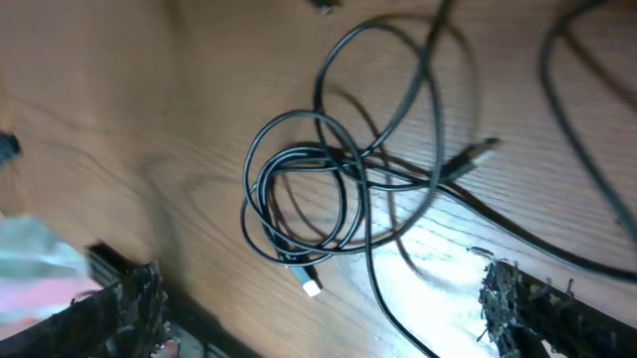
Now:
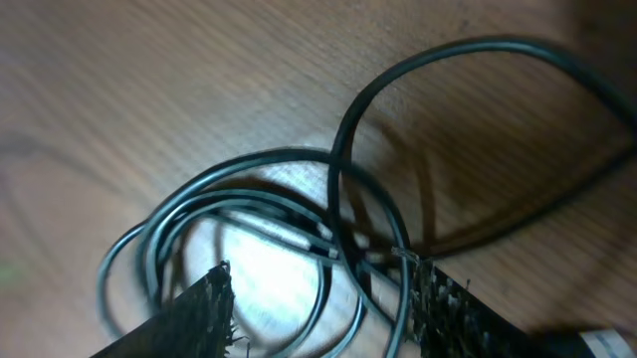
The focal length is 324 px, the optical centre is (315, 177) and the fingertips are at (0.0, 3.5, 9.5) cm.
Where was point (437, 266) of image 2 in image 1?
[382, 147]
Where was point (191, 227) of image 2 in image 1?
[273, 182]
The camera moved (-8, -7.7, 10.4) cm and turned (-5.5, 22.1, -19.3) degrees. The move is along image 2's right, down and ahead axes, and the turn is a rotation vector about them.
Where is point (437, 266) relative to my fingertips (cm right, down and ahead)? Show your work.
Match in image 1: (382, 147)
Lens distortion: small
Without the rotation = (382, 147) rotated by (5.5, -22.1, 19.3) degrees = (269, 119)
Shift in x = 269 - 437 = -168 px
Pixels from centre = 269 - 315 = -46 px
Depth = (focal length · move right - pixels from centre · move ahead) / shift = (324 · (-8) - (-46) · 10.4) / (-168) = (-2592 - (-478.4)) / (-168) = -2113.6 / (-168) = 12.6 cm
Right of the camera = (x - centre x) · depth / focal length = (437 - 315) · 12.6 / 324 = 4.7 cm
Down from the camera = (y - centre y) · depth / focal length = (266 - 177) · 12.6 / 324 = 3.5 cm
From the fingertips = (right, down, depth) - fingertips = (4.7, 3.5, 12.6) - (0.0, 3.5, 9.5) = (4.7, 0.0, 3.1) cm
Would the fingertips close on that exact spot? no
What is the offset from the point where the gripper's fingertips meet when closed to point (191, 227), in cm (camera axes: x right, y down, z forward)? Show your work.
Match in image 1: (273, 182)
Lens distortion: small
Without the rotation = (273, 182) rotated by (5.5, -22.1, 19.3) degrees = (140, 110)
Shift in y = 110 - 227 = -117 px
Pixels from centre = 110 - 177 = -67 px
Depth = (focal length · move down - pixels from centre · move ahead) / shift = (324 · (-7.7) - (-67) · 10.4) / (-117) = (-2494.8 - (-696.8)) / (-117) = -1798 / (-117) = 15.4 cm
Right of the camera = (x - centre x) · depth / focal length = (191 - 315) · 15.4 / 324 = -5.9 cm
Down from the camera = (y - centre y) · depth / focal length = (227 - 177) · 15.4 / 324 = 2.4 cm
From the fingertips = (right, down, depth) - fingertips = (-5.9, 2.4, 15.4) - (0.0, 3.5, 9.5) = (-5.9, -1.1, 5.9) cm
Would the fingertips close on that exact spot? no
